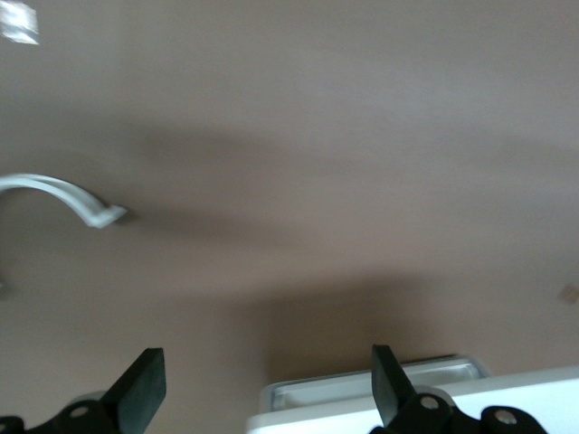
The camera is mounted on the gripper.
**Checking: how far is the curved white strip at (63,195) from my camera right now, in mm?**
The depth is 350 mm.

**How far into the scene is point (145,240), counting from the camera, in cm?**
Maybe 39.1 cm.

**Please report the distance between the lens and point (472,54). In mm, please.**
It's 357 mm away.

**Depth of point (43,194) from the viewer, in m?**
Its depth is about 0.369 m.

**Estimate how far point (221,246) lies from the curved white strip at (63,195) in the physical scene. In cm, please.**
~16.6 cm

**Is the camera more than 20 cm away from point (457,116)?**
yes

